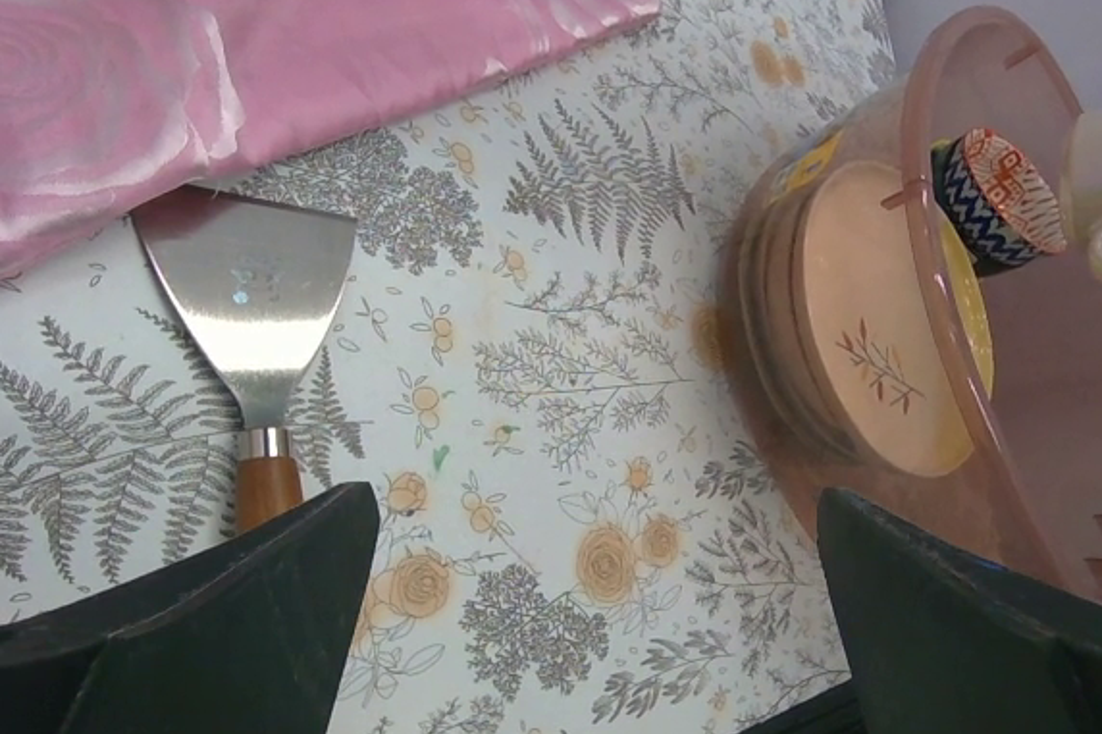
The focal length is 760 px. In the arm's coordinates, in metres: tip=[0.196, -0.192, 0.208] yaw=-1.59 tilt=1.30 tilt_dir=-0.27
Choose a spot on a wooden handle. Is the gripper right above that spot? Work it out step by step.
Wooden handle: at (266, 482)
Going straight down, the gripper lands at: (257, 577)
Gap right in the image ≈ -0.008 m
Gap up in the image ≈ 0.031 m
Image right, in the arm's axes = (cos(yaw), sin(yaw)) = (cos(-1.59), sin(-1.59)) = (-0.019, -1.000)
Image up, in the arm's axes = (-sin(yaw), cos(yaw)) = (1.000, -0.019)
Move = gap right × image right + gap up × image up = -0.008 × (-0.019, -1.000) + 0.031 × (1.000, -0.019) = (0.031, 0.007) m
Target = tip + move = (0.196, -0.192) + (0.031, 0.007) = (0.227, -0.185) m
Length of the move = √(0.031² + 0.007²) = 0.032 m
Lined up (within 0.02 m)? 0.032 ≥ 0.02, so no
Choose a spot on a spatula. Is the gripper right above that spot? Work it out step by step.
Spatula: at (251, 270)
Going straight down, the gripper lands at: (257, 577)
Gap right in the image ≈ -0.022 m
Gap up in the image ≈ 0.117 m
Image right, in the arm's axes = (cos(yaw), sin(yaw)) = (cos(-1.59), sin(-1.59)) = (-0.019, -1.000)
Image up, in the arm's axes = (-sin(yaw), cos(yaw)) = (1.000, -0.019)
Move = gap right × image right + gap up × image up = -0.022 × (-0.019, -1.000) + 0.117 × (1.000, -0.019) = (0.117, 0.020) m
Target = tip + move = (0.196, -0.192) + (0.117, 0.020) = (0.313, -0.172) m
Length of the move = √(0.117² + 0.020²) = 0.119 m
Lined up (within 0.02 m)? 0.119 ≥ 0.02, so no
